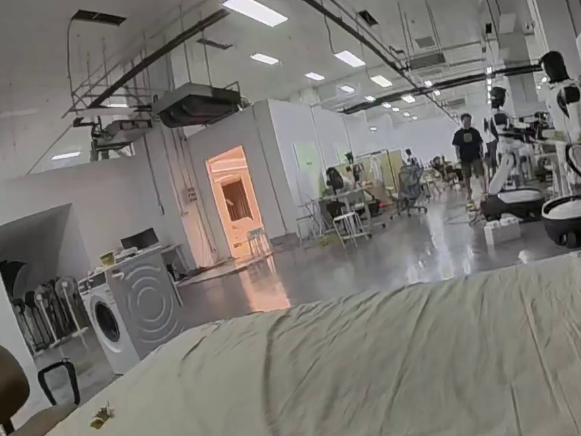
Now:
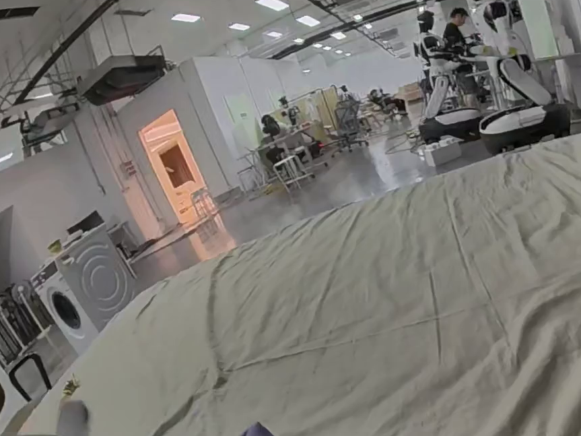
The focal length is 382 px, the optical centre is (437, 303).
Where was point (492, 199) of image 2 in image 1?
[571, 307]
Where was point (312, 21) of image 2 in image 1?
[385, 81]
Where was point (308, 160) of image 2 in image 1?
[366, 218]
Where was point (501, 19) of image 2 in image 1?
[574, 105]
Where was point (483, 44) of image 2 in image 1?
[554, 127]
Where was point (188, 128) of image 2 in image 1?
[254, 166]
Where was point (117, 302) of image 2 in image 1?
[161, 325]
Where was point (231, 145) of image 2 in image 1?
[294, 192]
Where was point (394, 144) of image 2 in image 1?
[453, 215]
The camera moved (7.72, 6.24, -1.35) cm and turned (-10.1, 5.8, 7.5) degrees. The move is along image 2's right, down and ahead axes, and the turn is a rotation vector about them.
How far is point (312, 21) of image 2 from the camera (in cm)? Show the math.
In image 1: (385, 81)
Lens distortion: too large to triangulate
Depth ≈ 590.5 cm
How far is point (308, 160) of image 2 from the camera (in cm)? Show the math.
In image 1: (366, 218)
Lens distortion: too large to triangulate
Depth ≈ 583.0 cm
